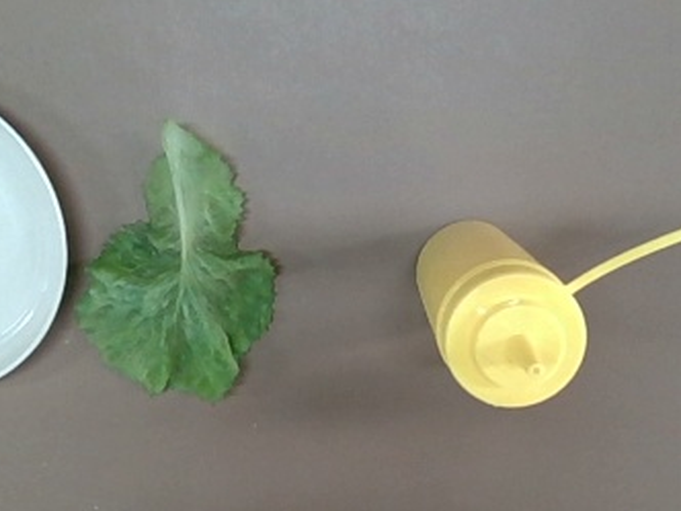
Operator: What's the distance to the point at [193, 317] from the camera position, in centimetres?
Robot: About 49.4 centimetres
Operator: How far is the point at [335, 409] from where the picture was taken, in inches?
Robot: About 20.5 inches
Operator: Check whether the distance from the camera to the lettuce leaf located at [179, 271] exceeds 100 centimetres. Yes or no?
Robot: No
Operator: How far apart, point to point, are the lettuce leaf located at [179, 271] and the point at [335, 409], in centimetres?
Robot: About 13.6 centimetres
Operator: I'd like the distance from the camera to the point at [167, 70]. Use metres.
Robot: About 0.486 metres
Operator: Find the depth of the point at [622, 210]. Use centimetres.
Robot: About 49.4 centimetres
